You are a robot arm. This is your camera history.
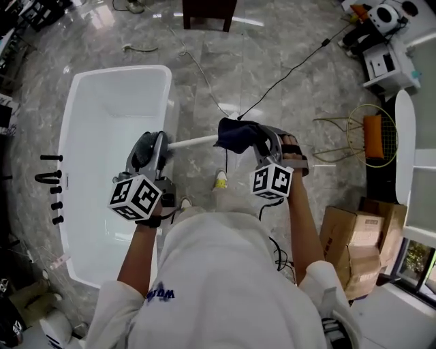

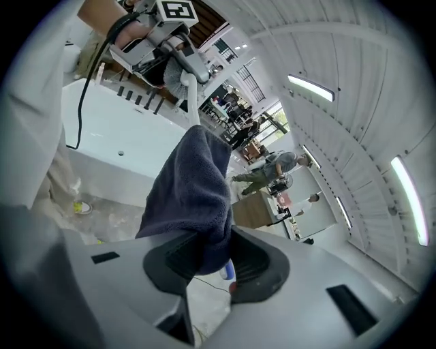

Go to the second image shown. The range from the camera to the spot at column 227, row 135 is 3.60 metres.
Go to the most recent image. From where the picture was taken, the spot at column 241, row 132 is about 3.10 metres away.
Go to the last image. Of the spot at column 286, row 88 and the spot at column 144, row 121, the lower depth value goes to the spot at column 144, row 121.
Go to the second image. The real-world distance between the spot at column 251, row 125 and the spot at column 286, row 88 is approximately 1.75 metres.
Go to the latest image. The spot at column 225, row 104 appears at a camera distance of 2.93 metres.
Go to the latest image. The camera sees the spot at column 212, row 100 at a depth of 2.63 metres.
